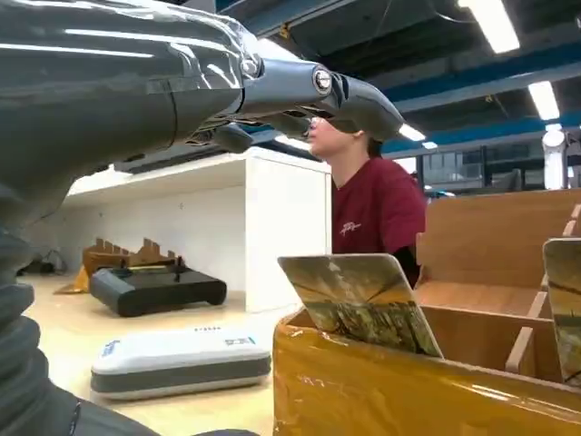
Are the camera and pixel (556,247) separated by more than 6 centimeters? yes
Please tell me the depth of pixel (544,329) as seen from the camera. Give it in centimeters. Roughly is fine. 12 centimeters
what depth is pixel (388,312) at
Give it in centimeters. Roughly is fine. 13 centimeters
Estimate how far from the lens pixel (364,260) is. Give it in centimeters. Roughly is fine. 12 centimeters
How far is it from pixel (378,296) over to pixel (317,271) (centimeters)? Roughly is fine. 2 centimeters
